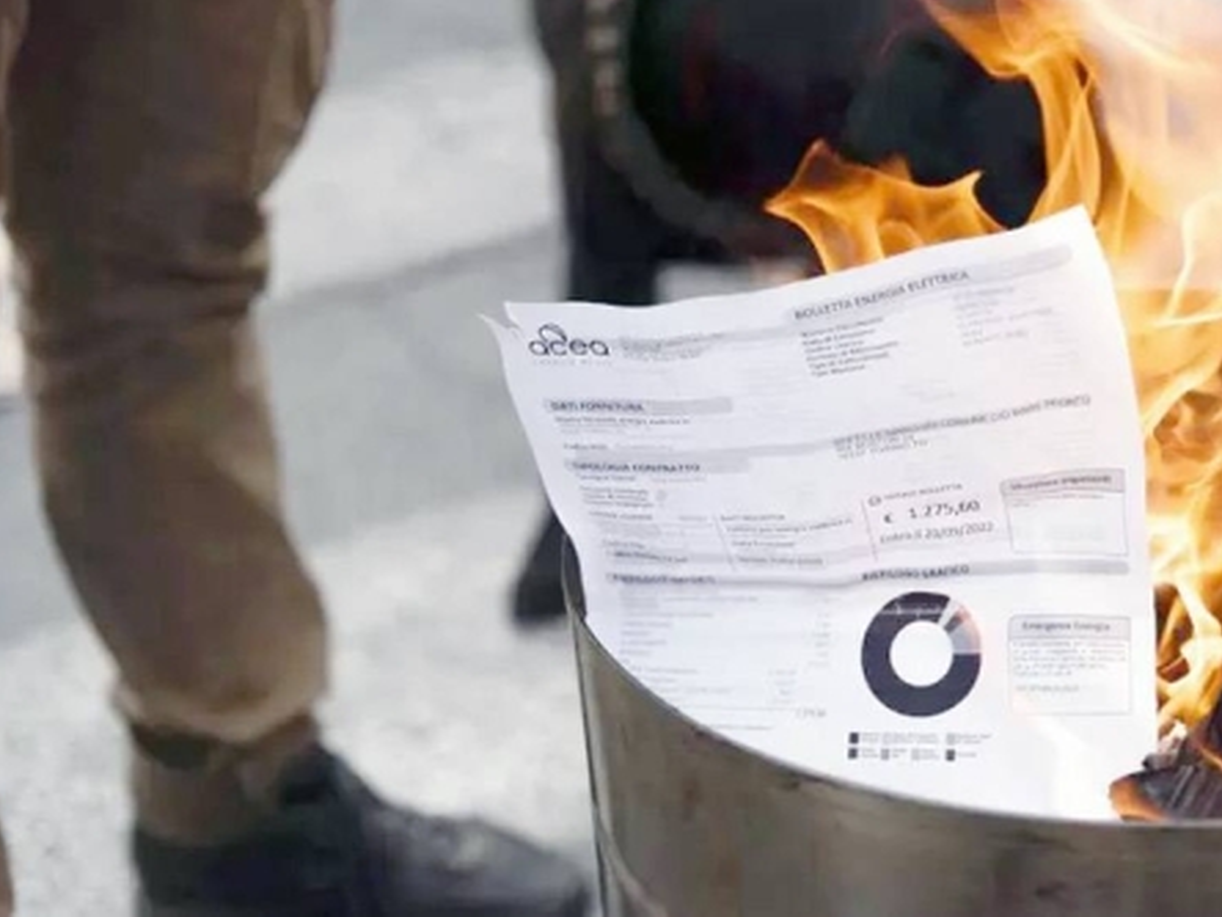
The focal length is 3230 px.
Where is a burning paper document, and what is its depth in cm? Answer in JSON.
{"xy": [873, 516], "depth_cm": 114.2}
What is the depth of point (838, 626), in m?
1.148
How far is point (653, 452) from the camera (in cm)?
114.3
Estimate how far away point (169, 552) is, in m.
1.541
